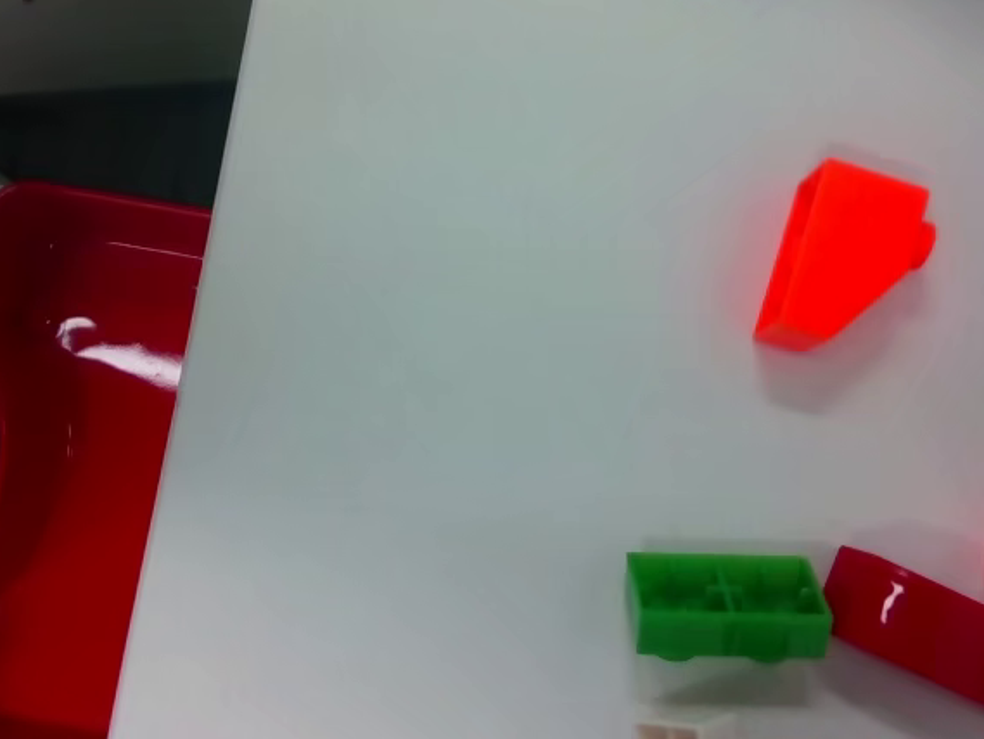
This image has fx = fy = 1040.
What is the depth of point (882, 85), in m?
0.20
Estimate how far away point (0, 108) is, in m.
0.90
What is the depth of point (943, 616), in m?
0.17
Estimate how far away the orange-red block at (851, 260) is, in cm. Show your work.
True size ≈ 3.0 cm
Opposite edges: (828, 338), (878, 174)
Size in pixels = √((878 − 828)² + (338 − 174)²) = 171 px
Distance = focal length × true size ÷ size in pixels = 1040 × 3.0 ÷ 171 = 18.2 cm
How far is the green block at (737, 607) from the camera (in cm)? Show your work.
True size ≈ 3.2 cm
Opposite edges: (629, 605), (828, 610)
Size in pixels = √((828 − 629)² + (610 − 605)²) = 199 px
Distance = focal length × true size ÷ size in pixels = 1040 × 3.2 ÷ 199 = 16.7 cm
